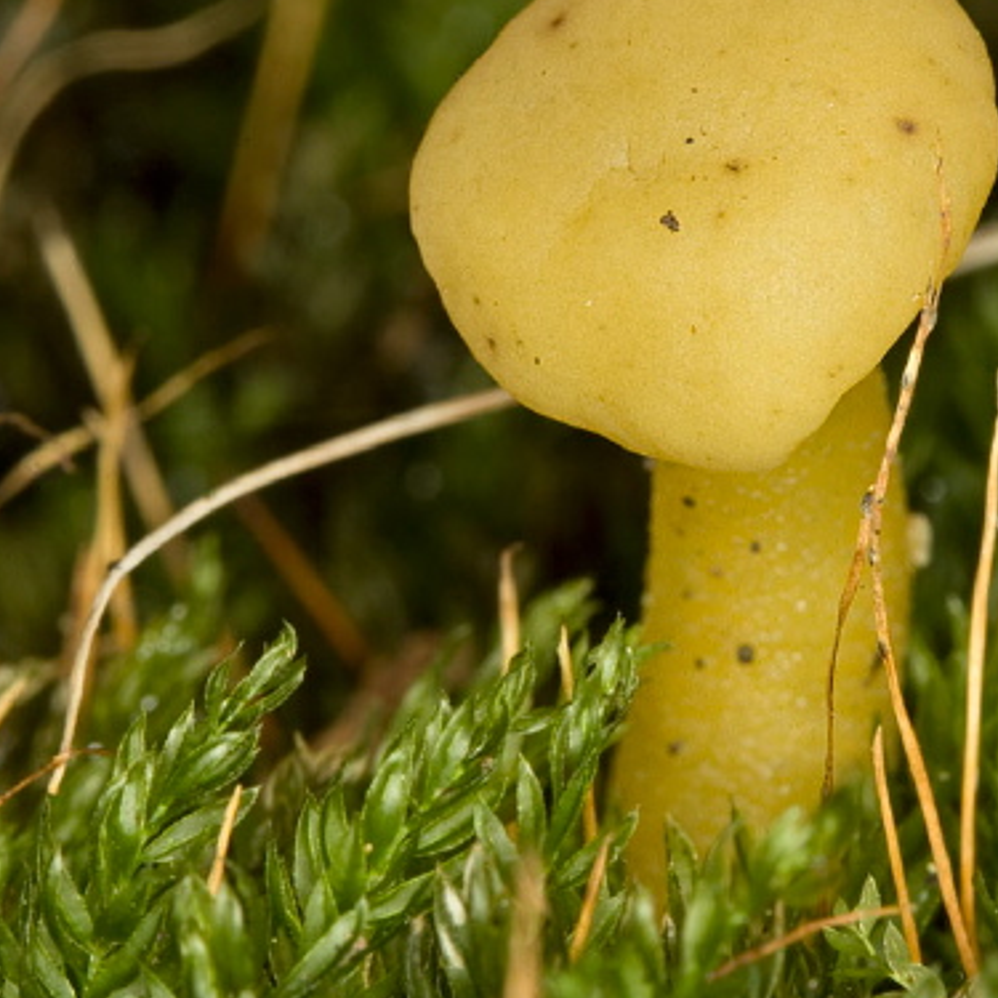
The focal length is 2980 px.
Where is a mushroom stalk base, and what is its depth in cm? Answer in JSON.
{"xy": [762, 637], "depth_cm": 9.0}
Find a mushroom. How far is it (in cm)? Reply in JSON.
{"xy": [725, 299], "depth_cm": 7.9}
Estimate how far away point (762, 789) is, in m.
0.091
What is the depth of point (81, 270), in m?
0.120
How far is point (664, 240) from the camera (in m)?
0.079
